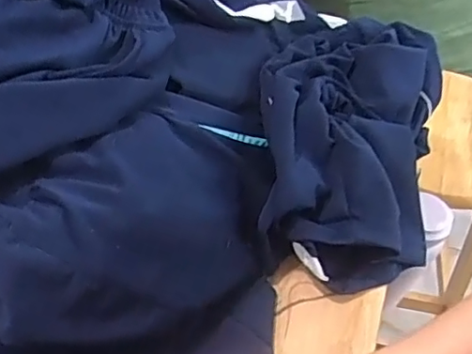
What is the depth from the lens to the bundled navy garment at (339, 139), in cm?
59.7
